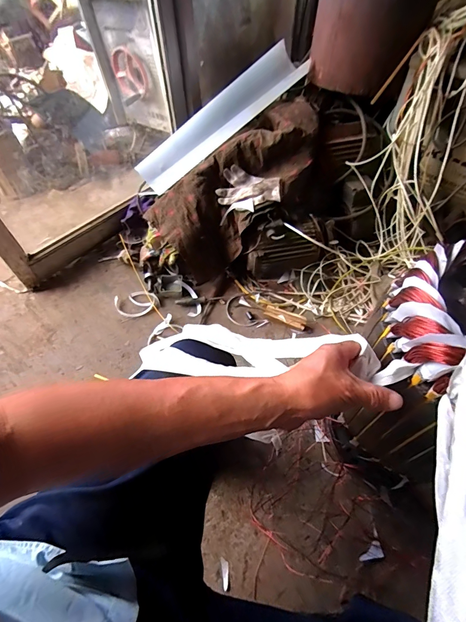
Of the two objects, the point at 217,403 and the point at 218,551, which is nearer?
the point at 217,403

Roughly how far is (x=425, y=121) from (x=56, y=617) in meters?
1.228

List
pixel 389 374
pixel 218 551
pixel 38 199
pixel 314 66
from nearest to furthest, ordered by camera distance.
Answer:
pixel 389 374 < pixel 218 551 < pixel 314 66 < pixel 38 199

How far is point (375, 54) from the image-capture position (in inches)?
38.67

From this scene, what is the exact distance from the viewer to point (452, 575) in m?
0.174

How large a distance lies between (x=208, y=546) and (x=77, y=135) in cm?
139.0

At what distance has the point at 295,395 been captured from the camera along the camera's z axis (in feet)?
1.020

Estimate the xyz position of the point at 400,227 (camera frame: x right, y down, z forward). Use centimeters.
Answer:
(55.0, -27.3, 110.5)

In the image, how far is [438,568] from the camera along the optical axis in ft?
0.583

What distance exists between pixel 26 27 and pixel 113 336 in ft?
7.147

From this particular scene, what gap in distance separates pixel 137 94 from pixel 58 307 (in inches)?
35.32

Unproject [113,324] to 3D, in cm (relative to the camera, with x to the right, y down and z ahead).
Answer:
(-37.6, 4.1, 106.1)

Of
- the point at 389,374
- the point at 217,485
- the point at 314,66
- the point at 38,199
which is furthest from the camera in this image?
the point at 38,199

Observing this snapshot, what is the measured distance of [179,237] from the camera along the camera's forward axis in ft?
3.232

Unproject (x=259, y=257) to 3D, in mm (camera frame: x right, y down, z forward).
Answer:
(83, -168, 1059)

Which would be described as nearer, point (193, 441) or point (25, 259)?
point (193, 441)

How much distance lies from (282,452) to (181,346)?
1.693 ft

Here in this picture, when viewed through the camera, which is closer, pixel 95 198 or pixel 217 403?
pixel 217 403

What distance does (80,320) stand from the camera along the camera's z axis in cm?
107.0

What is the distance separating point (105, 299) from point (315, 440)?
774 mm

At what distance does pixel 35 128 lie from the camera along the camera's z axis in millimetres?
1513

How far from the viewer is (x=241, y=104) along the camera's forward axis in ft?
3.679

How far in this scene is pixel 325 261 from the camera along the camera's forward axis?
1130 mm
